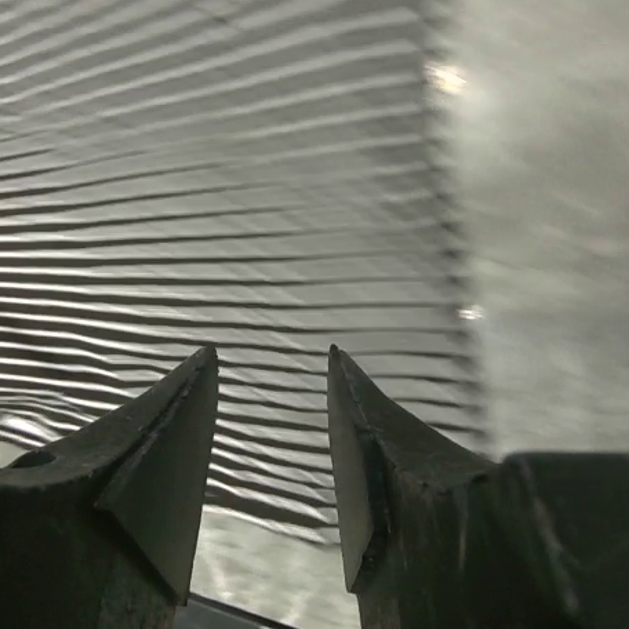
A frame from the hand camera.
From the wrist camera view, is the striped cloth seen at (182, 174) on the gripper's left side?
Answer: yes
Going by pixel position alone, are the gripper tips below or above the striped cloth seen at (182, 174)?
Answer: Below.
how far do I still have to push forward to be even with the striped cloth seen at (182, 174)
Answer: About 11.2 centimetres.
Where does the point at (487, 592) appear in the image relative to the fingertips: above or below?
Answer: Below.
